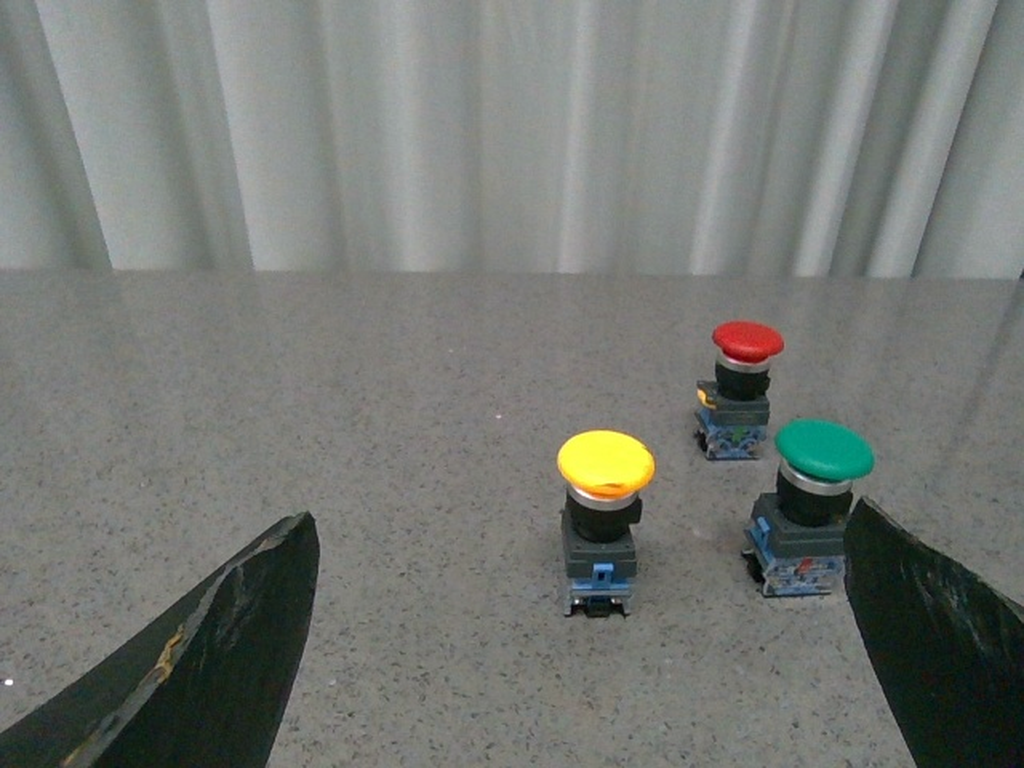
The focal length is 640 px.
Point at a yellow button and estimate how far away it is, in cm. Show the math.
Location: (610, 464)
Opposite edges: (559, 464), (653, 464)
Size in pixels = 653 - 559 = 94 px
Physical size ≈ 3.7 cm
Distance = focal length * physical size / size in pixels = 640 * 3.7 / 94 = 25.2 cm
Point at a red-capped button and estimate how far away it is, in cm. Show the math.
Location: (748, 343)
Opposite edges: (714, 341), (783, 341)
Size in pixels = 783 - 714 = 69 px
Physical size ≈ 3.8 cm
Distance = focal length * physical size / size in pixels = 640 * 3.8 / 69 = 35.2 cm
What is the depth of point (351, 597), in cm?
28.9
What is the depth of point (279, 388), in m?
0.460
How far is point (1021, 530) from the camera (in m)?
0.331
